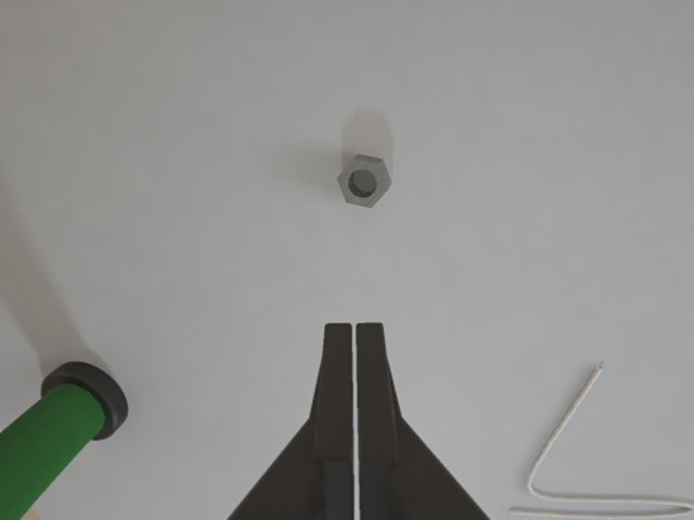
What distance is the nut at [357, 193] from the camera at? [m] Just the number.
0.333
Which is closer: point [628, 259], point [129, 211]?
point [628, 259]
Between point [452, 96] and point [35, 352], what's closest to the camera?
point [452, 96]
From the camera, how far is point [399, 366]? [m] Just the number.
0.397
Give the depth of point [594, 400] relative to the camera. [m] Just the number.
0.369
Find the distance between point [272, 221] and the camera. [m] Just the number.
0.369
